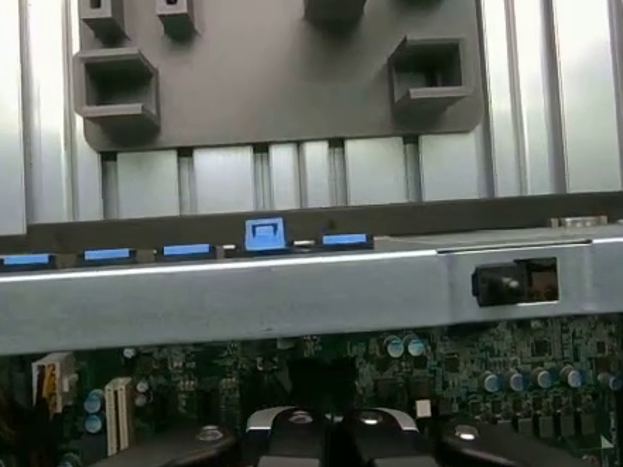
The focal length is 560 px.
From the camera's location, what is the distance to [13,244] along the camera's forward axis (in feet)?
0.89

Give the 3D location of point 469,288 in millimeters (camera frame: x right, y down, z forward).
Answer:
(36, 12, 126)

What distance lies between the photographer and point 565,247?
0.13 meters

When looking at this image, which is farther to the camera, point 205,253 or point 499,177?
point 499,177

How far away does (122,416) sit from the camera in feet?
0.84

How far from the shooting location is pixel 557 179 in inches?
11.84

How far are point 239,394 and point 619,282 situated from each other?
19.1 centimetres

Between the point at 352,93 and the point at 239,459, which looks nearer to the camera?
the point at 239,459

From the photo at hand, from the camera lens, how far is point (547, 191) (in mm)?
300

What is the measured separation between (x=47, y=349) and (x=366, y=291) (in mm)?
71

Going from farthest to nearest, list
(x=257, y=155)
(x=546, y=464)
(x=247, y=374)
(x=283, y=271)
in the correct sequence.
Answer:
(x=257, y=155), (x=247, y=374), (x=283, y=271), (x=546, y=464)

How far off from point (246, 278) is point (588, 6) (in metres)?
0.28

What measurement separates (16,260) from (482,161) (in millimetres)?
236

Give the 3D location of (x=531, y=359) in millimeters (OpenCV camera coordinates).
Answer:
(110, 62, 281)

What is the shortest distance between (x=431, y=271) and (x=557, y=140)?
215mm

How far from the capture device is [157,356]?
0.888 ft

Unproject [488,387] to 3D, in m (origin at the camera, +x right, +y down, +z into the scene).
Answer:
(0.085, 0.074, 0.273)

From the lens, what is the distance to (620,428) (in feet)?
0.93

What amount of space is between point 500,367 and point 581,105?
0.15 metres

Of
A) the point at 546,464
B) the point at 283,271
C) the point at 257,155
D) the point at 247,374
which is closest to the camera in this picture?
the point at 546,464

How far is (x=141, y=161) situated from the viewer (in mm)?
288

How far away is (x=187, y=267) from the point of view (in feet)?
0.40
